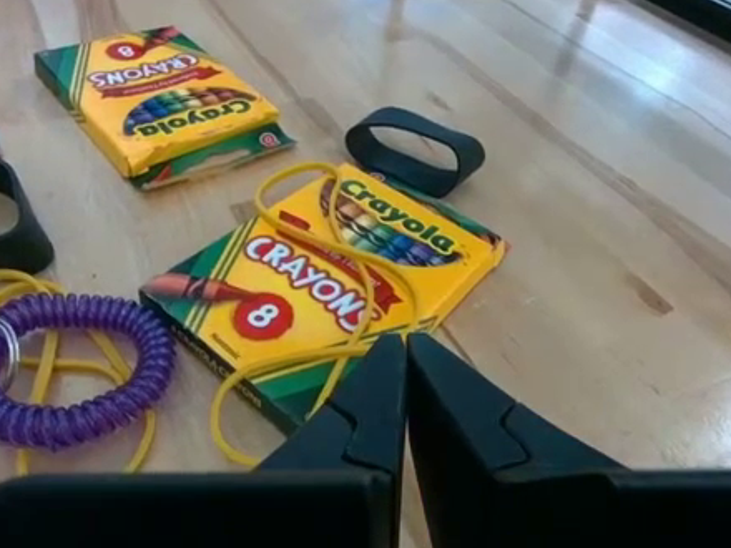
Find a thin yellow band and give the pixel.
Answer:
(367, 296)

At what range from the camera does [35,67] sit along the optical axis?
0.253m

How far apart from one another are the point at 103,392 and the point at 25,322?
0.030 m

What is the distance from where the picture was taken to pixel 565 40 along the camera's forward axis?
0.370 m

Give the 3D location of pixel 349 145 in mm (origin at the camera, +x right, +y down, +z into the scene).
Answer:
(-7, -56, 237)

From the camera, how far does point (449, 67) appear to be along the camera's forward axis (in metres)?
0.319

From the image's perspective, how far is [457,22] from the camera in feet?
1.201

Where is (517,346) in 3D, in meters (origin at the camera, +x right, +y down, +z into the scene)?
(0.051, 0.024, 0.182)

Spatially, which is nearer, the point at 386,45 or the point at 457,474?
the point at 457,474

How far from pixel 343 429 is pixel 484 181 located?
19.5cm

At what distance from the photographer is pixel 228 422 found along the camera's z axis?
0.494 ft

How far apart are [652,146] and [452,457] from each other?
27.0cm

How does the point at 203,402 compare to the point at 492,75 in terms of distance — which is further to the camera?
the point at 492,75

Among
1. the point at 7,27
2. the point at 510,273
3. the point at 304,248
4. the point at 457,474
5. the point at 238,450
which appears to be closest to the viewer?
the point at 457,474

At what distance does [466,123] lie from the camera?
0.907 feet

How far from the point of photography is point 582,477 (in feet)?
0.129

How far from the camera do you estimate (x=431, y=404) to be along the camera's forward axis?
0.270 feet

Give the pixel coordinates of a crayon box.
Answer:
(326,284)

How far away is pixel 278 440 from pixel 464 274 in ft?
0.275
